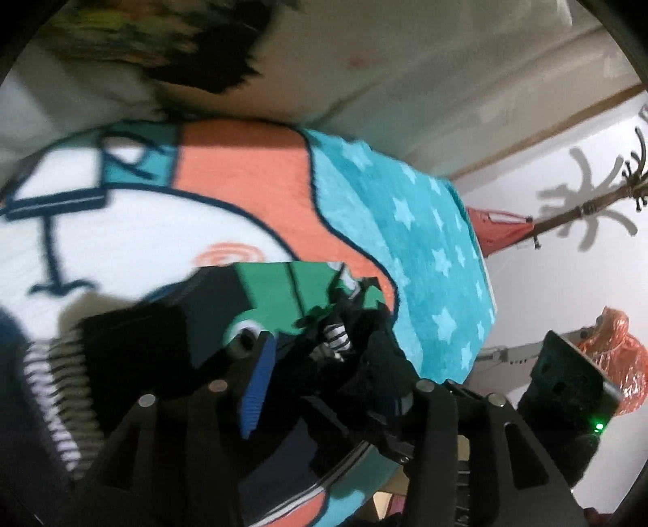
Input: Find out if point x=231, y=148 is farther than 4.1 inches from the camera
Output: Yes
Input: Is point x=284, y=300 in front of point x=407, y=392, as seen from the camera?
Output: No
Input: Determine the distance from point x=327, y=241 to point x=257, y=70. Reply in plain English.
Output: Measured point to point, point x=327, y=241 and point x=257, y=70 are 6.0 inches apart.
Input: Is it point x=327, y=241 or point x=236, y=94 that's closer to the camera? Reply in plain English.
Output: From the camera's viewpoint, the closer of point x=327, y=241 and point x=236, y=94 is point x=236, y=94.
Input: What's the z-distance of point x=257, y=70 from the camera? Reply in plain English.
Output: The picture puts point x=257, y=70 at a depth of 4.5 inches.
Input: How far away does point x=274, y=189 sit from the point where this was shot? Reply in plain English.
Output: From where the picture was taken, point x=274, y=189 is about 7.8 inches away.
